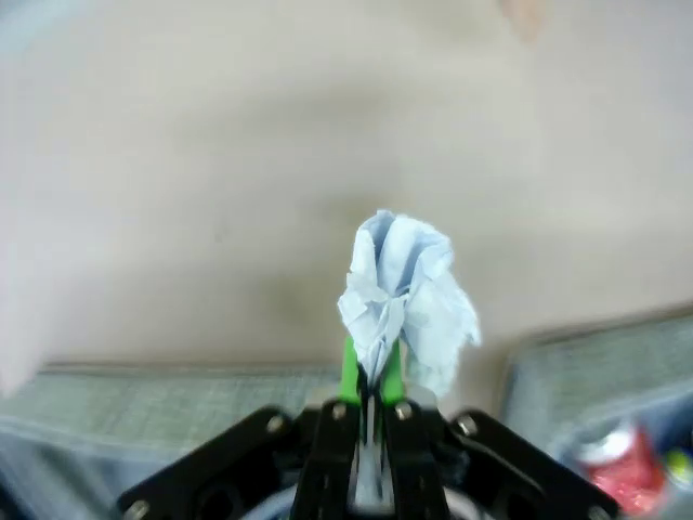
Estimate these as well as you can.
Operator: Please determine whether the point at [23, 151] is closer to the camera than the paper near [407, 296]. (Y/N)
Robot: N
Operator: Between the paper near [407, 296] and the point at [546, 437], how far is it? Measure in inches.
Robot: 4.1 inches
Operator: Is the point at [415, 89] less than 20 inches out from the lens? (Y/N)
Robot: Y
Operator: What's the depth of the point at [531, 381] in this frame? Measure in inches.
Robot: 7.6 inches
Operator: Work out how far the point at [162, 323] is from the camera's viewpoint. Measure in inches.
Robot: 9.2 inches
Operator: how far between the point at [149, 48] and the point at [415, 89]
Measure in inches.
Robot: 6.2 inches
Operator: Please tell me the depth of the point at [149, 48] as seen from the camera. Measure in inches.
Robot: 7.4 inches
